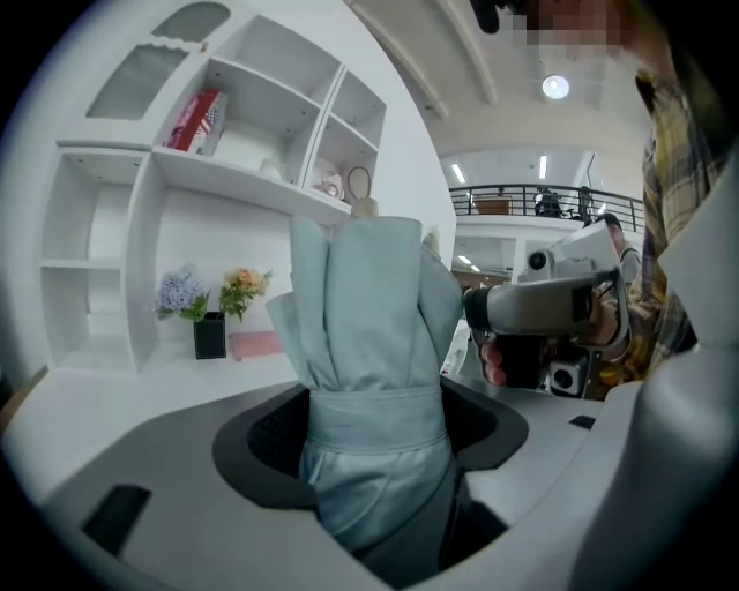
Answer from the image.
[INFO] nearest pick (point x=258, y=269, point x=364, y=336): point x=364, y=336
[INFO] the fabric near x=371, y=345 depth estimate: 84 mm
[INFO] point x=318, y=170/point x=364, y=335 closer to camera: point x=364, y=335
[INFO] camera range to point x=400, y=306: 87 mm
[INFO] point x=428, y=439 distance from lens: 72 mm
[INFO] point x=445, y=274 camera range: 97 mm
